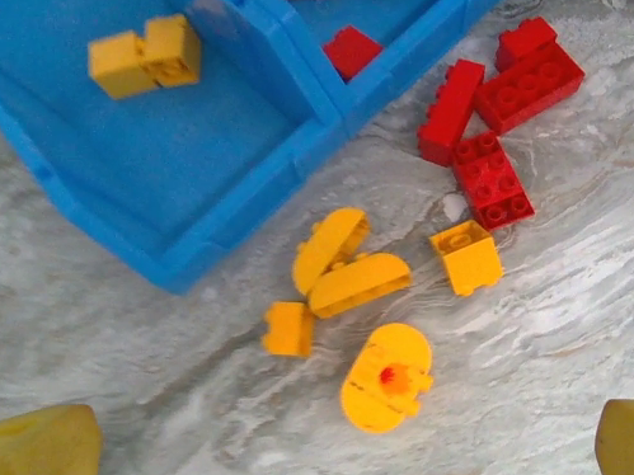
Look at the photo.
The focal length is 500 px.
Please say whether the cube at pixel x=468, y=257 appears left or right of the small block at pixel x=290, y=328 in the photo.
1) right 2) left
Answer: 1
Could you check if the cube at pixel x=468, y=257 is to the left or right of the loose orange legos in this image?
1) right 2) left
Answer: 1
